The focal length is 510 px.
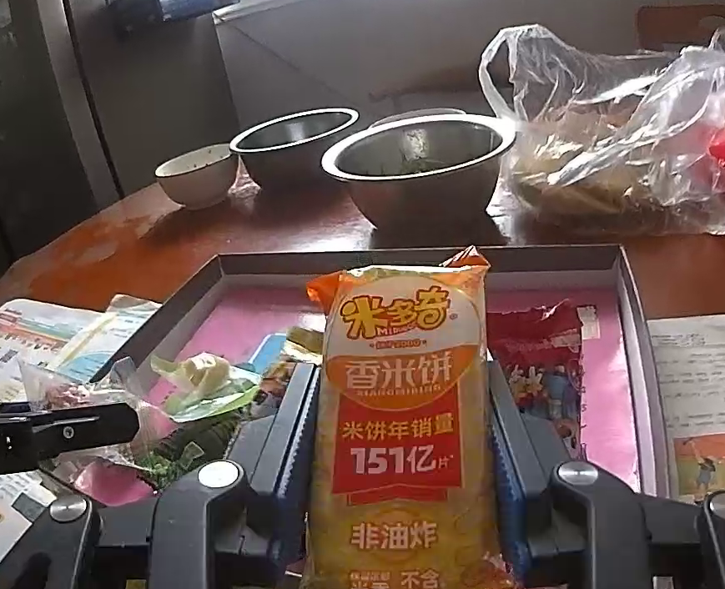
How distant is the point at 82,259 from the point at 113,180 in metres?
0.529

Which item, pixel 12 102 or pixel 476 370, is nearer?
pixel 476 370

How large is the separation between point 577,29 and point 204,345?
1.235 m

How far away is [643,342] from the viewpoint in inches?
8.81

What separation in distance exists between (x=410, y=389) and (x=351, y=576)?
0.040 metres

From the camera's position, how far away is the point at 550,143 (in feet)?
1.272

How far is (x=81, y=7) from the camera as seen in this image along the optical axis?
842 millimetres

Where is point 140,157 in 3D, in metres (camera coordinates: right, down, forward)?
(-0.525, -0.308, 1.090)

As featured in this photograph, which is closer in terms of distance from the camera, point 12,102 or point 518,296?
point 518,296

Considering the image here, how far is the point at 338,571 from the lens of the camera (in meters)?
0.085

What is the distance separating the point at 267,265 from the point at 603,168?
253 millimetres

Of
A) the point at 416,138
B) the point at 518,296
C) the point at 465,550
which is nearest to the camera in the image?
the point at 465,550

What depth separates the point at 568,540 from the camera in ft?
0.227

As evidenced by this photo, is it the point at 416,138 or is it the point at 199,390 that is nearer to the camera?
the point at 199,390

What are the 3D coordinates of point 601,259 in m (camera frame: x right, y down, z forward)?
(0.151, -0.020, 0.299)

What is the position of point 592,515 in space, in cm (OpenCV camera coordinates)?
(3.4, 3.5, 6.8)

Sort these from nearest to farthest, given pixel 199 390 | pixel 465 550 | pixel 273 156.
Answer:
pixel 465 550 → pixel 199 390 → pixel 273 156

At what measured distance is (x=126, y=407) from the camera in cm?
21.4

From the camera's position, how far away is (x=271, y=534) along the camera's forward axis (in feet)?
0.250

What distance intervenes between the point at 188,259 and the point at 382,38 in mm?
1028

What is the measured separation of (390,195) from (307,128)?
33.2 centimetres

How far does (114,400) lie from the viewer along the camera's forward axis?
0.215m

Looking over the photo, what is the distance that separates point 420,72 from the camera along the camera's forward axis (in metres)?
1.288
